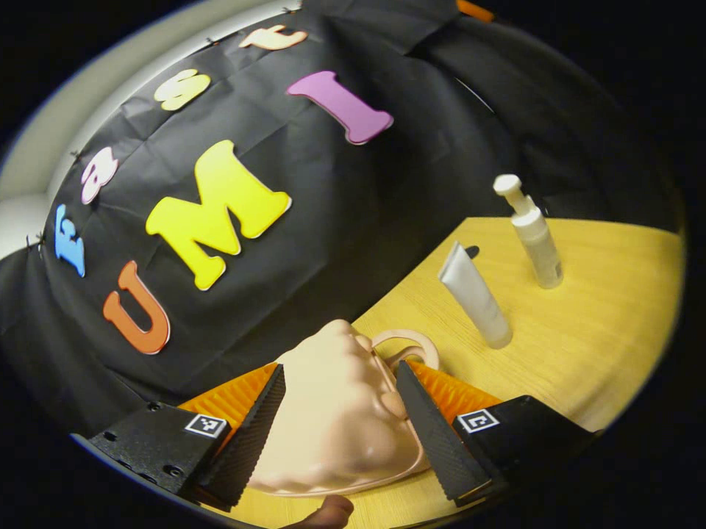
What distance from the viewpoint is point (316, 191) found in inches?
19.03

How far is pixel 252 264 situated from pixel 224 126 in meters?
0.42

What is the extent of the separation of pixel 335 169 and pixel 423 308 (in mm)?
388

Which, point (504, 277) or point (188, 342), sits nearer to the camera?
point (504, 277)

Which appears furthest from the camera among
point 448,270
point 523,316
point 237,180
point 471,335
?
point 237,180

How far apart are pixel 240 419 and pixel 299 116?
24.09 inches

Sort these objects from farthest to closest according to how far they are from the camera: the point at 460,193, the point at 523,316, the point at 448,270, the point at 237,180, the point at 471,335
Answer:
the point at 460,193, the point at 237,180, the point at 471,335, the point at 523,316, the point at 448,270

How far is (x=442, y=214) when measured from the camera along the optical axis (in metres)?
0.55

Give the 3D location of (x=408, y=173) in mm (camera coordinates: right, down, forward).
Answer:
(136, -251, 513)

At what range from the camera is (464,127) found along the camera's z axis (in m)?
0.48

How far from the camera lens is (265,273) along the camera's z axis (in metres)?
0.49

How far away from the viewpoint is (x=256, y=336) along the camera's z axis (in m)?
0.52

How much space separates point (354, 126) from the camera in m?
0.46

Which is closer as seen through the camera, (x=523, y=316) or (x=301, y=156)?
(x=523, y=316)

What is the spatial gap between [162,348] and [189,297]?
0.26 metres

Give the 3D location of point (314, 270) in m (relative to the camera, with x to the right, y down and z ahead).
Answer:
(-0.086, 0.016, 0.512)

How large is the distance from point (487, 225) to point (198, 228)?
0.70 meters

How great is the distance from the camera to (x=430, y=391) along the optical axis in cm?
9.7

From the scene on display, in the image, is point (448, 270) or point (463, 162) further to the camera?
point (463, 162)

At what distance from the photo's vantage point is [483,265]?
41.7cm

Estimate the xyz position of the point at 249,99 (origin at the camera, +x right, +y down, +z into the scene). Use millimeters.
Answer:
(-266, -500, 421)

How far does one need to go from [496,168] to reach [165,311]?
1017mm

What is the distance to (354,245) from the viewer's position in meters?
0.52
